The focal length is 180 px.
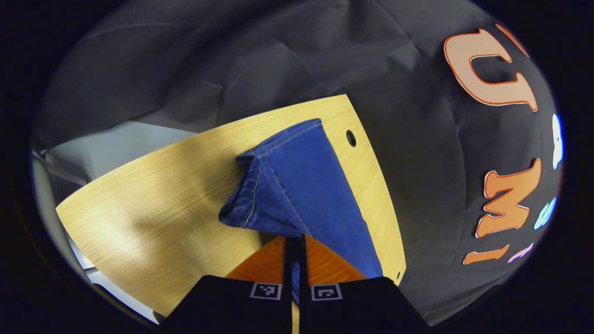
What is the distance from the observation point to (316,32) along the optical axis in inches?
17.35

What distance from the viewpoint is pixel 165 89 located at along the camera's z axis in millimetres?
547

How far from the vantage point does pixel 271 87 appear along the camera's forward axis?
2.203ft

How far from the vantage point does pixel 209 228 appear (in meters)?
0.19

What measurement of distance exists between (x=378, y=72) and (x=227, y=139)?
57.7cm

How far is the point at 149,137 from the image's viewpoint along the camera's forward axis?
72.2 centimetres

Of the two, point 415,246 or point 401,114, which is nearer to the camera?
point 401,114

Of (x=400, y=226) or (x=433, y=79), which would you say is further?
(x=400, y=226)

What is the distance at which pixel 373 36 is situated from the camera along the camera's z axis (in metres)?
0.41

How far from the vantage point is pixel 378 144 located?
25.51 inches

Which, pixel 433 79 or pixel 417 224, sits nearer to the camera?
pixel 433 79

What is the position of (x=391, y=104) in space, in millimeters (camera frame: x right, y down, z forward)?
(337, -250, 529)

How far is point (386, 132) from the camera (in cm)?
59.5

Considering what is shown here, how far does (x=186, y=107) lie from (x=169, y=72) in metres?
0.32

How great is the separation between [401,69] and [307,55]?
345 mm

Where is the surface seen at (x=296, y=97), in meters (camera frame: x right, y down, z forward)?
(-0.001, -0.340, 0.712)

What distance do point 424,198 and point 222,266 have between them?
73.5 cm

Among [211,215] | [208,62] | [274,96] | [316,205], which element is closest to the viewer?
[211,215]

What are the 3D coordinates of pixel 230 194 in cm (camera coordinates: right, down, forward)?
(-9.0, 4.4, 22.8)

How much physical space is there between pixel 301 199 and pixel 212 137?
0.609 feet

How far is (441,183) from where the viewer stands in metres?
0.49

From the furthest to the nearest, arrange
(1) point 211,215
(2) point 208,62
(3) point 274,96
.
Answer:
1. (3) point 274,96
2. (2) point 208,62
3. (1) point 211,215

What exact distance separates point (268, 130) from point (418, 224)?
2.652 ft
